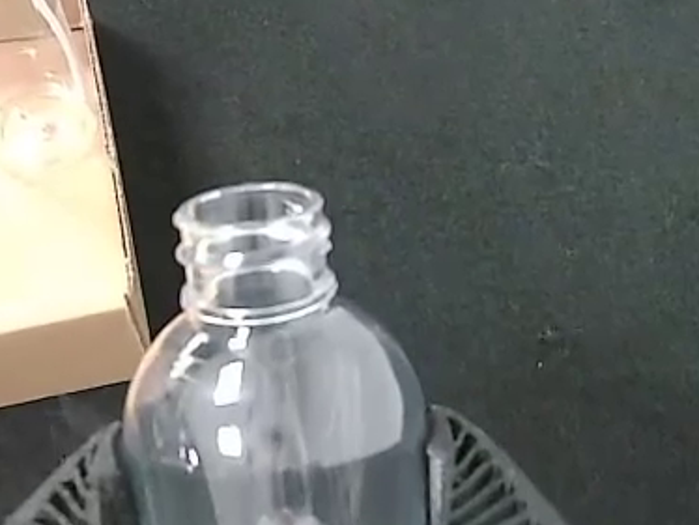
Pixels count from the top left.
the spot at (223, 73) distance to camera - 31.9 centimeters.
3D dist the spot at (501, 135) to the spot at (413, 159) - 3.3 centimeters.
est. distance the spot at (223, 73) to the spot at (400, 279) - 10.6 centimeters.
measured distance the spot at (567, 38) to the spot at (98, 382) - 21.4 centimeters.
